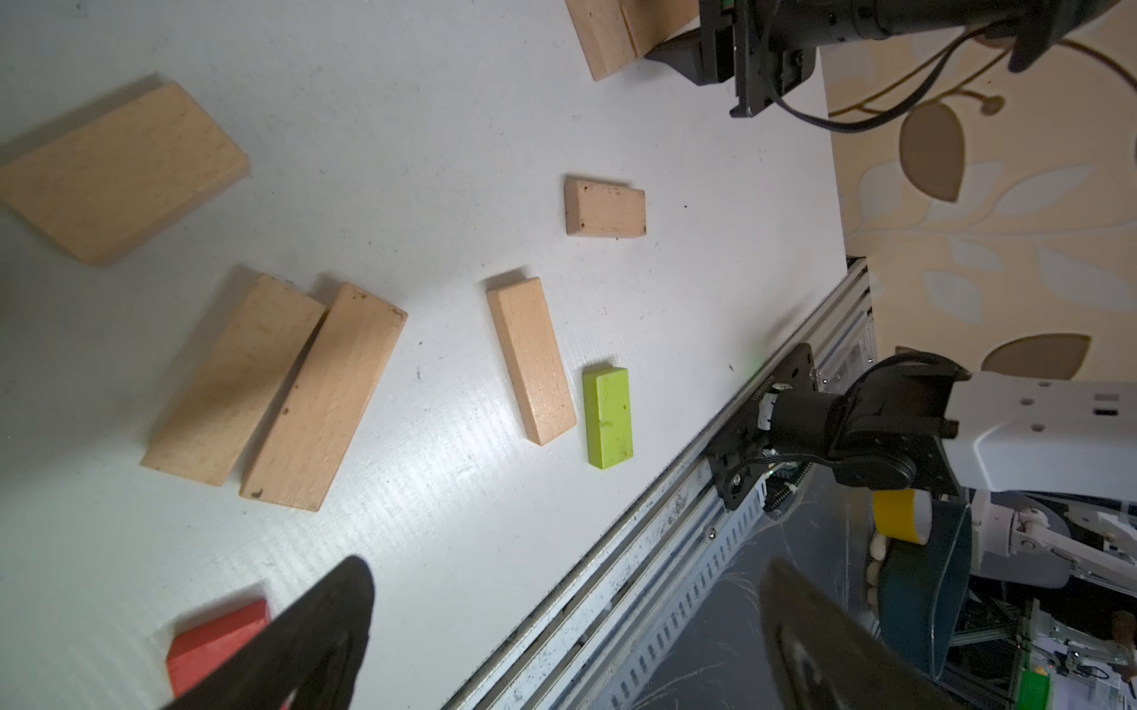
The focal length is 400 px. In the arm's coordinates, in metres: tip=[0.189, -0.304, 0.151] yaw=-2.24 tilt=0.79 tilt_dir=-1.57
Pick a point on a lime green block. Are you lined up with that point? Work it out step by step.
Lime green block: at (606, 383)
Going straight down, the gripper lands at: (403, 458)
Error right in the picture ~ 0.122 m
Error up in the picture ~ 0.029 m
Picture right, in the arm's axes = (cos(yaw), sin(yaw)) = (cos(-2.24), sin(-2.24)) = (-0.620, -0.784)
Picture up, in the arm's axes = (-sin(yaw), cos(yaw)) = (0.784, -0.620)
Move = error right * picture right + error up * picture up = 0.122 * (-0.620, -0.784) + 0.029 * (0.784, -0.620) = (-0.053, -0.114) m
Target = tip + move = (0.189, -0.304) + (-0.053, -0.114) = (0.136, -0.418) m
Length of the move = sqrt((-0.053)**2 + (-0.114)**2) = 0.126 m
Lined up (within 0.02 m)? 0.126 >= 0.02, so no
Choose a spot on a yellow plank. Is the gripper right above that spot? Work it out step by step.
Yellow plank: at (289, 477)
Going straight down, the gripper lands at: (403, 458)
Error right in the picture ~ -0.047 m
Error up in the picture ~ 0.003 m
Picture right, in the arm's axes = (cos(yaw), sin(yaw)) = (cos(-2.24), sin(-2.24)) = (-0.620, -0.784)
Picture up, in the arm's axes = (-sin(yaw), cos(yaw)) = (0.784, -0.620)
Move = error right * picture right + error up * picture up = -0.047 * (-0.620, -0.784) + 0.003 * (0.784, -0.620) = (0.031, 0.035) m
Target = tip + move = (0.189, -0.304) + (0.031, 0.035) = (0.220, -0.269) m
Length of the move = sqrt(0.031**2 + 0.035**2) = 0.047 m
Lined up (within 0.02 m)? 0.047 >= 0.02, so no
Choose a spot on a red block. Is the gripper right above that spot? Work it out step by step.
Red block: at (207, 644)
Going straight down, the gripper lands at: (403, 458)
Error right in the picture ~ -0.074 m
Error up in the picture ~ -0.052 m
Picture right, in the arm's axes = (cos(yaw), sin(yaw)) = (cos(-2.24), sin(-2.24)) = (-0.620, -0.784)
Picture up, in the arm's axes = (-sin(yaw), cos(yaw)) = (0.784, -0.620)
Move = error right * picture right + error up * picture up = -0.074 * (-0.620, -0.784) + (-0.052) * (0.784, -0.620) = (0.005, 0.090) m
Target = tip + move = (0.189, -0.304) + (0.005, 0.090) = (0.194, -0.214) m
Length of the move = sqrt(0.005**2 + 0.090**2) = 0.090 m
Lined up (within 0.02 m)? 0.090 >= 0.02, so no
